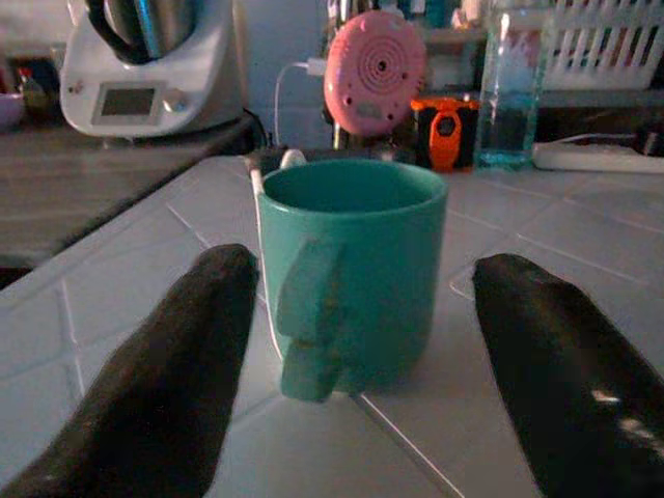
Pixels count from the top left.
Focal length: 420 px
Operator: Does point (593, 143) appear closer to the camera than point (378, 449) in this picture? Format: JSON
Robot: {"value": false}
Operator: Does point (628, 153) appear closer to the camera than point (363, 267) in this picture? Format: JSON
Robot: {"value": false}
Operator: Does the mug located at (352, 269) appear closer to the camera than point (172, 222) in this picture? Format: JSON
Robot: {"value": true}
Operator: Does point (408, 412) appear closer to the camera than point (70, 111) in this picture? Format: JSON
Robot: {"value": true}
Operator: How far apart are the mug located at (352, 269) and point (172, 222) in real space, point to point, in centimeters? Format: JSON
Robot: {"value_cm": 30.1}
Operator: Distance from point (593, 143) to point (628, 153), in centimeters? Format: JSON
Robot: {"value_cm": 7.1}
